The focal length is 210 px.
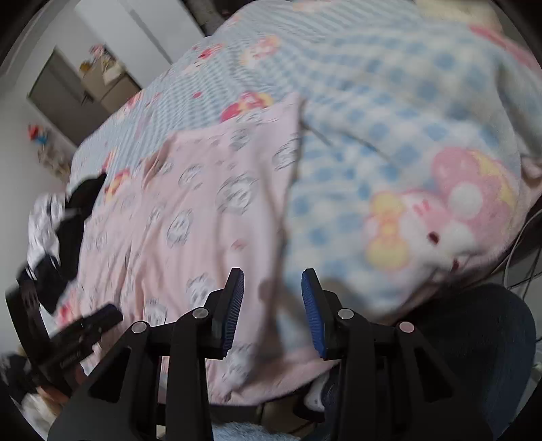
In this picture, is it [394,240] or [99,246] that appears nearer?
[394,240]

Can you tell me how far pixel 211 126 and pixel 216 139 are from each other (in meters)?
0.057

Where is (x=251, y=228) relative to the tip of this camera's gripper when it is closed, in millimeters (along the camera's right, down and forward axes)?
(-14, -34, 45)

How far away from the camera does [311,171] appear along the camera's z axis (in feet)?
0.562

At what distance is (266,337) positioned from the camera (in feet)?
0.449

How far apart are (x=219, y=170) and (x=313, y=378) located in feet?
0.759

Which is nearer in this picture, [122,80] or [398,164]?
[398,164]

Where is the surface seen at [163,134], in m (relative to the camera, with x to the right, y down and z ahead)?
(-0.245, -0.216, 0.417)

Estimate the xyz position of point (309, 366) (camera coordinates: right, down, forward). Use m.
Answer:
(0.030, 0.099, 0.121)

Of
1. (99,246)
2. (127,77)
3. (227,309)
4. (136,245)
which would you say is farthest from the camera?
(127,77)

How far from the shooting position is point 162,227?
0.238m

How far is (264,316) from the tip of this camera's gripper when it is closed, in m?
0.033

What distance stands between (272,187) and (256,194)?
0.016 metres

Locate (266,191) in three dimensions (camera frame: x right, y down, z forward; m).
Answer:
(0.000, -0.030, 0.182)

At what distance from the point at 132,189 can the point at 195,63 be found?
564 millimetres

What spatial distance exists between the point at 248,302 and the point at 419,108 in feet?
0.626

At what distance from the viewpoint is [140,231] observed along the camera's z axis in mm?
257

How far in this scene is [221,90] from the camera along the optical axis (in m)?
0.391

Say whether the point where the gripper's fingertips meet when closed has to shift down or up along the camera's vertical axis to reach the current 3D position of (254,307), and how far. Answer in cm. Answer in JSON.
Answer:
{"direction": "down", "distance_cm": 2.5}

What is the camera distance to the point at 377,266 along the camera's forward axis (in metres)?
0.114

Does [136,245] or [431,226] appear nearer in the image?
[431,226]

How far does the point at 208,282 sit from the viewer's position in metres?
0.173

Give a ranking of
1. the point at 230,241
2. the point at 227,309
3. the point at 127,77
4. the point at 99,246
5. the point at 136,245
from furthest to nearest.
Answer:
the point at 127,77, the point at 99,246, the point at 136,245, the point at 230,241, the point at 227,309

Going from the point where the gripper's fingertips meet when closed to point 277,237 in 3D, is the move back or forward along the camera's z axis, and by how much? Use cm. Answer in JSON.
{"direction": "forward", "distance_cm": 3.3}

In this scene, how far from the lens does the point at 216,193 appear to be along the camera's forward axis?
21.8 cm

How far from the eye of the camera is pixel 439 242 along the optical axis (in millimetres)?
87

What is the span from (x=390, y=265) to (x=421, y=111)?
10.7 centimetres
